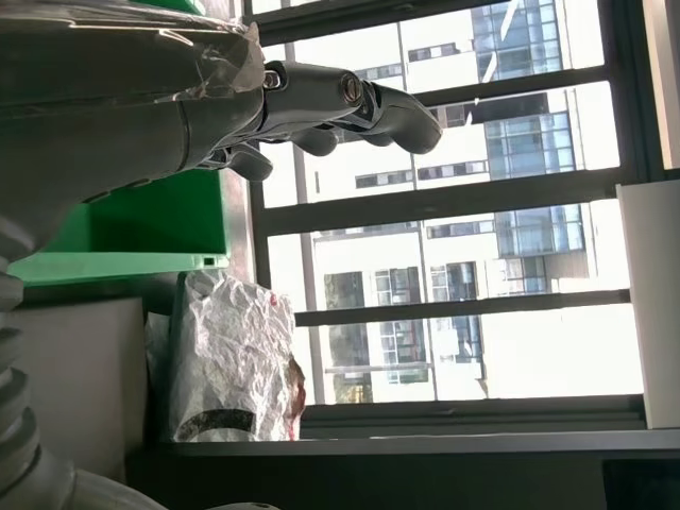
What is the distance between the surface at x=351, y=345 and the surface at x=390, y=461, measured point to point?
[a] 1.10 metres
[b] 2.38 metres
[b]
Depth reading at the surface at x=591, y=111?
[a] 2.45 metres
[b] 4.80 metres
[a]
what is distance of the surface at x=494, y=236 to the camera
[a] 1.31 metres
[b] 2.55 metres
[b]
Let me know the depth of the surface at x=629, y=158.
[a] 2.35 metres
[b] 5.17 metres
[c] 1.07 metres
[a]
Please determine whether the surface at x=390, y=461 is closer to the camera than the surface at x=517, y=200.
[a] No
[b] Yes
[b]
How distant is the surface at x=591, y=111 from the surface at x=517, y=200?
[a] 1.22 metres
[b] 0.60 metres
[b]
